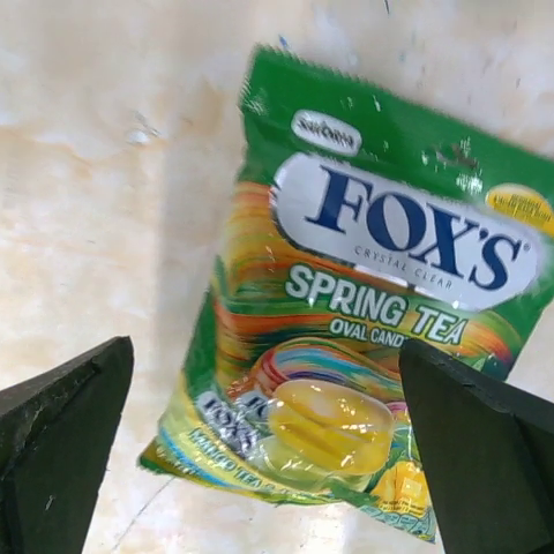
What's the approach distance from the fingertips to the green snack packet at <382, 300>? Approximately 0.5 in.
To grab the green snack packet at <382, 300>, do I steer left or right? Hmm, right.
